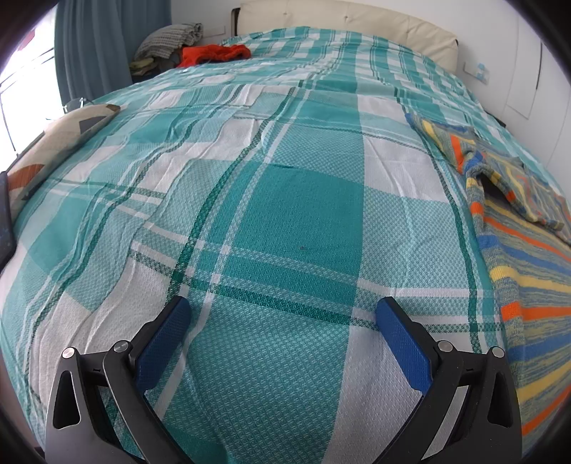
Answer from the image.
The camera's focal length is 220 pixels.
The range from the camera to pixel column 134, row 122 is 23.3 centimetres.
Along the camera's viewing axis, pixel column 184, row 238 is 10.8 centimetres out.
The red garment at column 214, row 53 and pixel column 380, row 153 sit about 113.8 centimetres from each other.
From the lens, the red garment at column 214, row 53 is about 78.9 centimetres away.
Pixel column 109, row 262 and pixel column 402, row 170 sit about 21.5 centimetres from each other.
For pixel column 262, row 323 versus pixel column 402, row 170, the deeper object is pixel column 402, row 170.
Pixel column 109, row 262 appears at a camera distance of 9.6 centimetres.
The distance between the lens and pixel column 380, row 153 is 16.6 centimetres.
